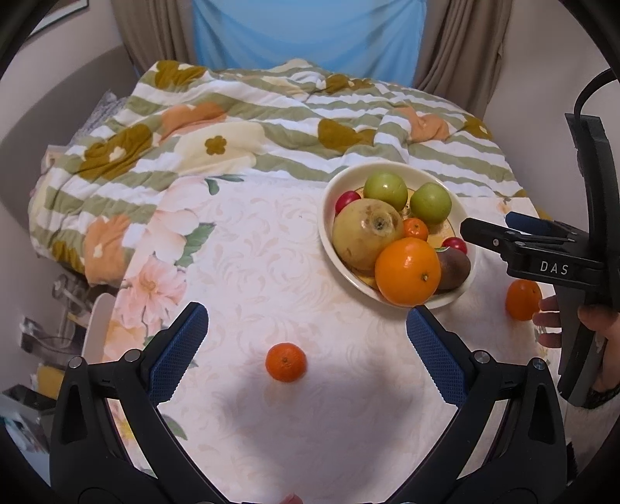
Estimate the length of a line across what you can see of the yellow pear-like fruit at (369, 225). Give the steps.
Real span ≈ 7.0 cm
Edges: (342, 261), (387, 203)
Apparent span = √((387 − 342)² + (261 − 203)²) = 73 px
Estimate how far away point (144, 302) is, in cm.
22.2
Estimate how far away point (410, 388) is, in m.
0.185
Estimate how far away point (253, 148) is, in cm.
63.6
